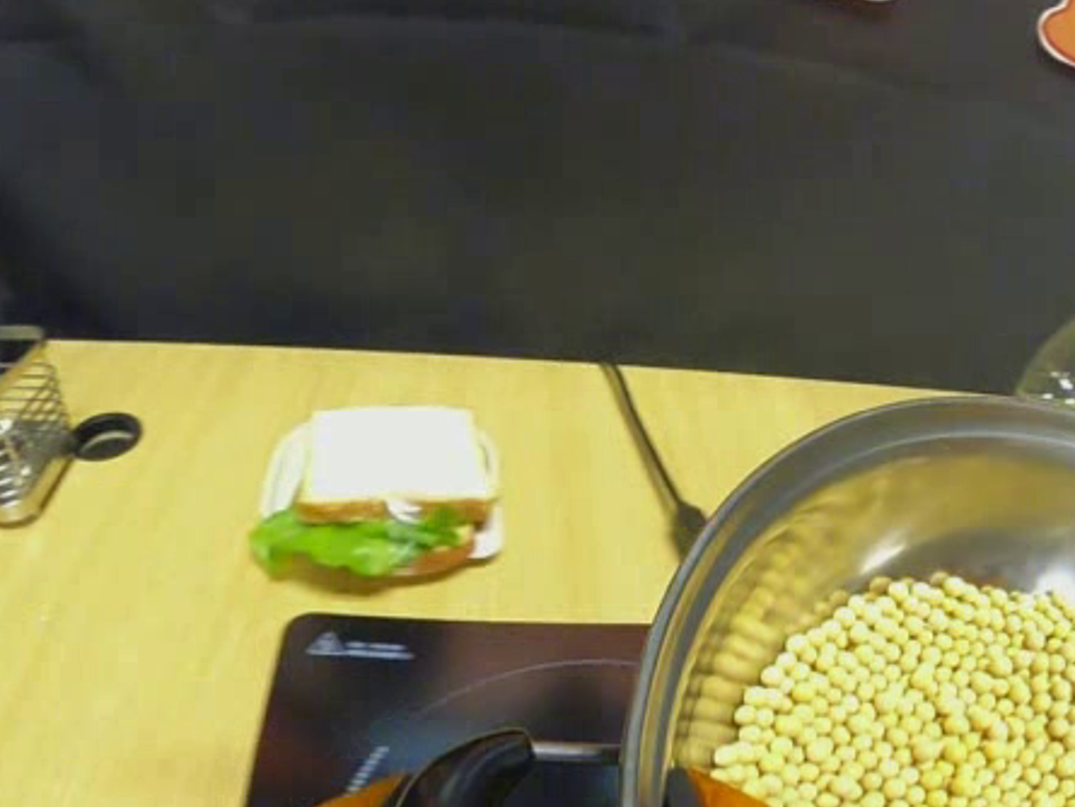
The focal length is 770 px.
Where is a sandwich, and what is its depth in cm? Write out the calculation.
Pixel: (399, 486)
Edges: (295, 491), (496, 491)
Apparent size = 496 − 295 = 201 px
True size ≈ 10.5 cm
Distance = focal length × true size ÷ apparent size = 770 × 10.5 ÷ 201 = 40.2 cm
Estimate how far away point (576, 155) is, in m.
0.562
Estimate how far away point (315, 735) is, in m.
0.262
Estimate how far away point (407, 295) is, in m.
0.642
